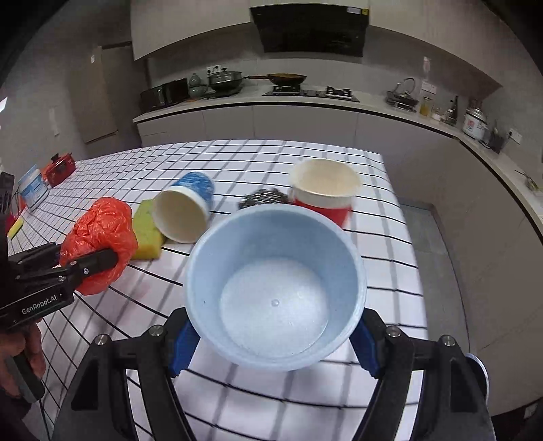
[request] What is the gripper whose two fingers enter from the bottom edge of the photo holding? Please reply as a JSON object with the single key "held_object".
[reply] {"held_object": "light blue basin"}
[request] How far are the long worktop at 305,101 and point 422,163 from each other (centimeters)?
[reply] 101
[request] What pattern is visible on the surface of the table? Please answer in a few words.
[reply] Dark grid lines on white
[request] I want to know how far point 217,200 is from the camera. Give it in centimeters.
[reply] 29
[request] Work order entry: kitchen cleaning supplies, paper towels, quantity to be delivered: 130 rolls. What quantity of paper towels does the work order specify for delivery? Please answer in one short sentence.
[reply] The work order specifies 130 rolls of paper towels.
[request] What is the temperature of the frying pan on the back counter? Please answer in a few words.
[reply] Cannot be determined from the photo
